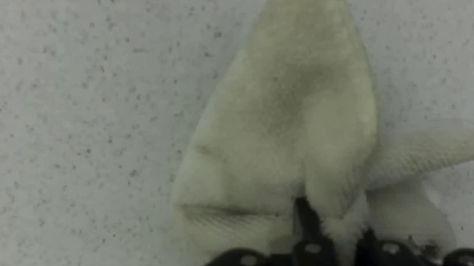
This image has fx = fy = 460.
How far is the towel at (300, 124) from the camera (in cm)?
16.7
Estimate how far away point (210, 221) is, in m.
0.176
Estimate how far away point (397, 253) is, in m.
0.125
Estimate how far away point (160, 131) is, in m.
0.229
